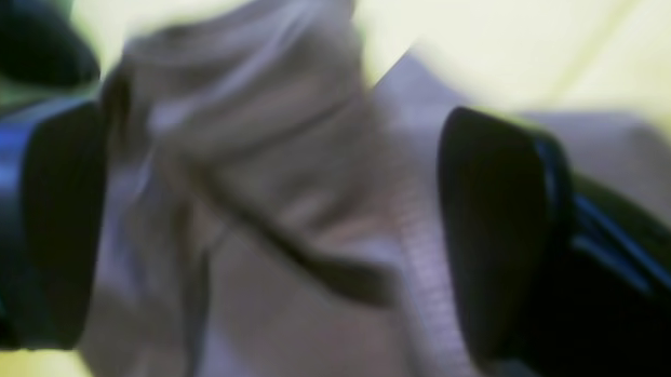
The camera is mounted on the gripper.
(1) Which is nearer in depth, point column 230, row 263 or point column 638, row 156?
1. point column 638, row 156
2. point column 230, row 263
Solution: 2
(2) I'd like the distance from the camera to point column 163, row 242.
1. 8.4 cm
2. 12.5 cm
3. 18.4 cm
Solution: 3
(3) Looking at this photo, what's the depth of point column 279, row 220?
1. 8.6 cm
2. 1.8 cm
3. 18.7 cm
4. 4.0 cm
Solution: 3
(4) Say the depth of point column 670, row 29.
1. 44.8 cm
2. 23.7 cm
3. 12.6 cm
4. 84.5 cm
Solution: 2
